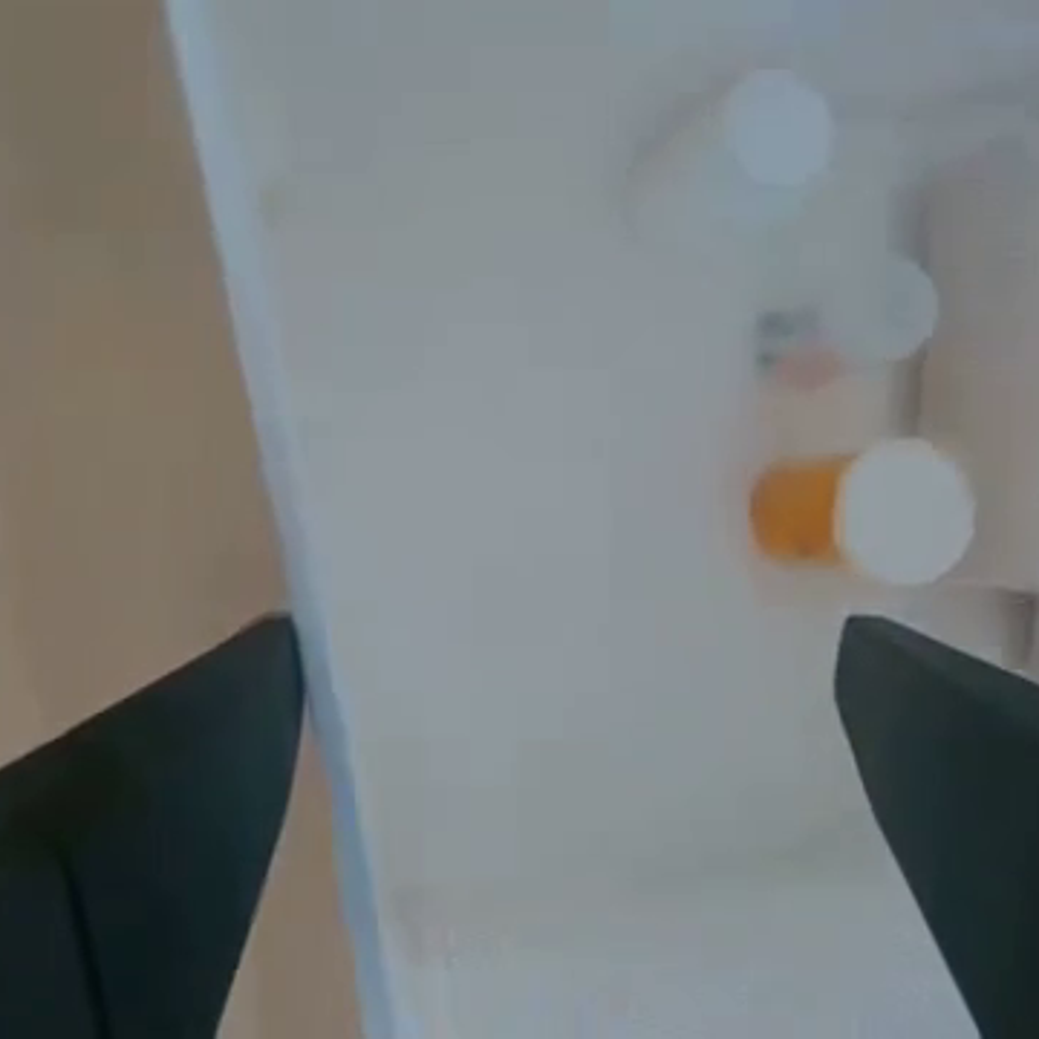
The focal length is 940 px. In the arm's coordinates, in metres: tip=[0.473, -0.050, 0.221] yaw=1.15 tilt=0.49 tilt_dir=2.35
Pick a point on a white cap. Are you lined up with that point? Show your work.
White cap: pixel (861, 518)
Where the gripper would land: (383, 634)
Error right in the picture ≈ 0.143 m
Error up in the picture ≈ 0.037 m
Picture right, in the arm's axes = (cos(yaw), sin(yaw)) = (cos(1.15), sin(1.15)) = (0.408, 0.913)
Picture up, in the arm's axes = (-sin(yaw), cos(yaw)) = (-0.913, 0.408)
Move = error right · picture right + error up · picture up = 0.143 · (0.408, 0.913) + 0.037 · (-0.913, 0.408) = (0.025, 0.146) m
New position = tip + move = (0.473, -0.050) + (0.025, 0.146) = (0.498, 0.096) m
Length of the move = √(0.025² + 0.146²) = 0.148 m
Lined up (within 0.02 m)? 0.148 ≥ 0.02, so no
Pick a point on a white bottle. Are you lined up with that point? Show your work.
White bottle: pixel (774, 131)
Where the gripper would land: (383, 634)
Error right in the picture ≈ 0.109 m
Error up in the picture ≈ 0.152 m
Picture right, in the arm's axes = (cos(yaw), sin(yaw)) = (cos(1.15), sin(1.15)) = (0.408, 0.913)
Picture up, in the arm's axes = (-sin(yaw), cos(yaw)) = (-0.913, 0.408)
Move = error right · picture right + error up · picture up = 0.109 · (0.408, 0.913) + 0.152 · (-0.913, 0.408) = (-0.094, 0.162) m
New position = tip + move = (0.473, -0.050) + (-0.094, 0.162) = (0.379, 0.112) m
Length of the move = √((-0.094)² + 0.162²) = 0.187 m
Lined up (within 0.02 m)? 0.187 ≥ 0.02, so no
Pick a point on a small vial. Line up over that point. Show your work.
Small vial: pixel (849, 304)
Where the gripper would land: (383, 634)
Error right in the picture ≈ 0.165 m
Error up in the picture ≈ 0.119 m
Picture right, in the arm's axes = (cos(yaw), sin(yaw)) = (cos(1.15), sin(1.15)) = (0.408, 0.913)
Picture up, in the arm's axes = (-sin(yaw), cos(yaw)) = (-0.913, 0.408)
Move = error right · picture right + error up · picture up = 0.165 · (0.408, 0.913) + 0.119 · (-0.913, 0.408) = (-0.041, 0.199) m
New position = tip + move = (0.473, -0.050) + (-0.041, 0.199) = (0.432, 0.149) m
Length of the move = √((-0.041)² + 0.199²) = 0.203 m
Lined up before the move (within 0.02 m)? 0.203 ≥ 0.02, so no
